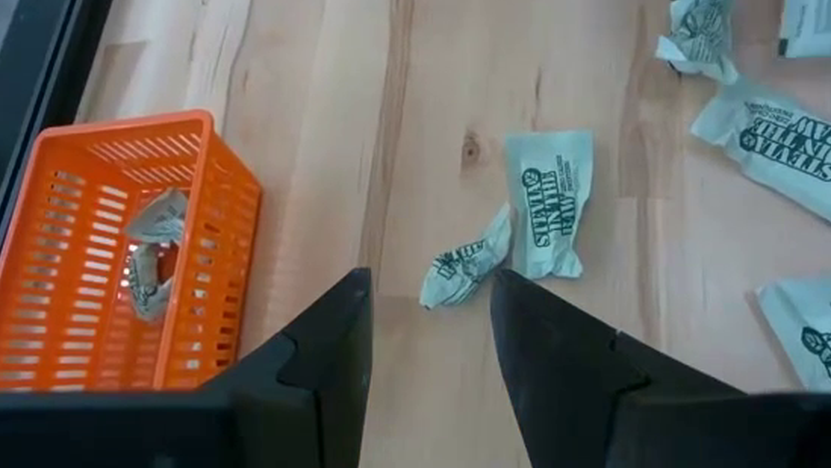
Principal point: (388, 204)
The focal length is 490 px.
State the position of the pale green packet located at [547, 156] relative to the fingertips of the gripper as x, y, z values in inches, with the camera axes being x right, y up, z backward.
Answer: (2.2, 1.5, -3.6)
